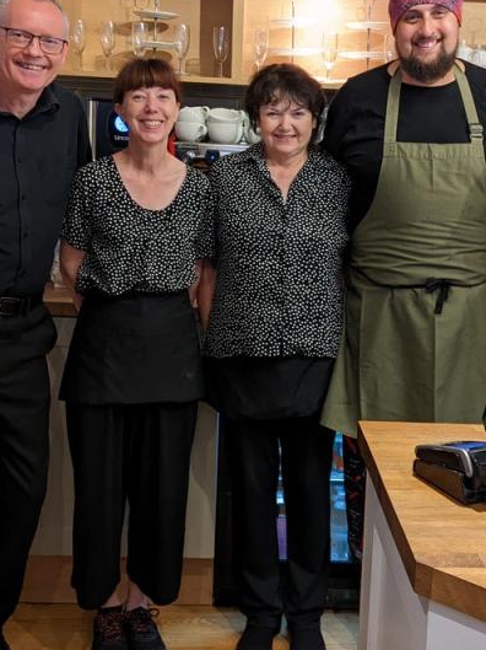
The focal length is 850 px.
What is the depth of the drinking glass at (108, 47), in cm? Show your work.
Endpoints: (107, 21), (107, 68)
Real span ~ 20.1 cm
Apparent span = 68 - 21 = 47 px
Distance = focal length * real span / apparent span = 850 * 20.1 / 47 = 363.5 cm
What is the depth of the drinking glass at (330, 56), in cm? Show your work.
Endpoints: (329, 32), (327, 81)
Real span ~ 19.9 cm
Apparent span = sqrt((329 - 327)**2 + (81 - 32)**2) = 49 px
Distance = focal length * real span / apparent span = 850 * 19.9 / 49 = 345.2 cm
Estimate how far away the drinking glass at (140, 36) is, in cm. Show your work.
Endpoints: (139, 20), (139, 56)
Real span ~ 14.5 cm
Apparent span = 56 - 20 = 36 px
Distance = focal length * real span / apparent span = 850 * 14.5 / 36 = 342.4 cm
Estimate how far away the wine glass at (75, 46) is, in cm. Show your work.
Endpoints: (78, 18), (75, 69)
Real span ~ 20.0 cm
Apparent span = sqrt((78 - 75)**2 + (69 - 18)**2) = 51 px
Distance = focal length * real span / apparent span = 850 * 20.0 / 51 = 333.3 cm
